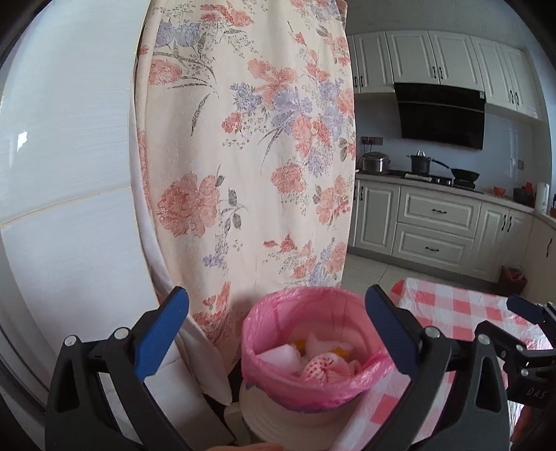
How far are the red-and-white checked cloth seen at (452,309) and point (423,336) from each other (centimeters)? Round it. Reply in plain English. Somewhere around 52 centimeters.
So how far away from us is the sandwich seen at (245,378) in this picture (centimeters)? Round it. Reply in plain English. I'd need a view that shows the sandwich, and this one doesn't.
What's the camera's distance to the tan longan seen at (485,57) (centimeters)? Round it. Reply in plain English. I can't spot any tan longan.
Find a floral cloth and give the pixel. (250,156)
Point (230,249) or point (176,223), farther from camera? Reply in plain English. Point (230,249) is farther.
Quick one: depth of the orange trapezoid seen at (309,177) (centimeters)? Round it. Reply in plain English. This photo doesn't show any orange trapezoid.
